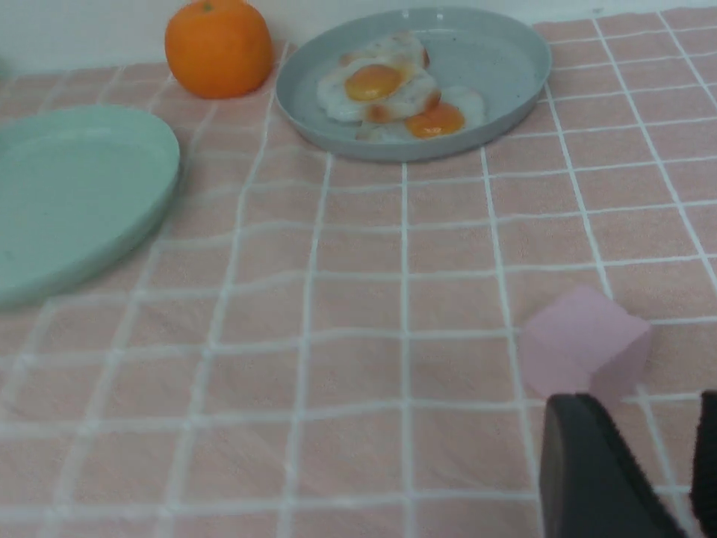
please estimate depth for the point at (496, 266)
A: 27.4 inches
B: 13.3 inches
B
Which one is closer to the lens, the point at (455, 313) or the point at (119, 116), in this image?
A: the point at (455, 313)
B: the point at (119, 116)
A
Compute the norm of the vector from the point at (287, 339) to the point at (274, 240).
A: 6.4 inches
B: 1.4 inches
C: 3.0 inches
C
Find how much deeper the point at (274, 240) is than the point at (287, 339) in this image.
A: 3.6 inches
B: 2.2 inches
B
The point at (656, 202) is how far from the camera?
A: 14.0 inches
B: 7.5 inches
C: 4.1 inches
A
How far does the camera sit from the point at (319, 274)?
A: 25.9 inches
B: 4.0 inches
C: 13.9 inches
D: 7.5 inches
C
